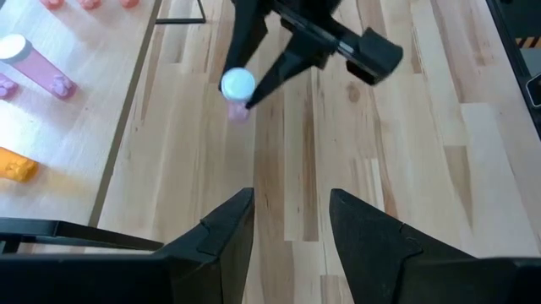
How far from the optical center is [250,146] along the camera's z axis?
0.403 m

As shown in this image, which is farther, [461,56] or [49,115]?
[461,56]

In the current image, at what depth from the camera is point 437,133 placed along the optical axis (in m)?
0.392

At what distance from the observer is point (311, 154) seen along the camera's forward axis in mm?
393

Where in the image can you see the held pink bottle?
(238,111)

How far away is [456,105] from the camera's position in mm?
406

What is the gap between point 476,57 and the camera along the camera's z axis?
17.20 inches

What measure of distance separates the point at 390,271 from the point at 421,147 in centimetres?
37.2

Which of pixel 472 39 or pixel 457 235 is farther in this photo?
pixel 472 39

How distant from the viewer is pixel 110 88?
0.273 meters

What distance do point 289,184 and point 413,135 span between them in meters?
0.194

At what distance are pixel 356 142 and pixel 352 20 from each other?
9.30 inches

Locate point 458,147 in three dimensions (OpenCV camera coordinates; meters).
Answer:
(0.263, -0.010, 0.382)

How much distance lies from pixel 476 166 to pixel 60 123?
497 mm

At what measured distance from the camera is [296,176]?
0.382 meters

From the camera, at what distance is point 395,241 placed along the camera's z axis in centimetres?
6.5

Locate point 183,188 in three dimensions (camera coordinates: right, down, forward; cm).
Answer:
(-12.4, 4.9, 38.5)

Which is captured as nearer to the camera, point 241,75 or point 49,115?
point 241,75
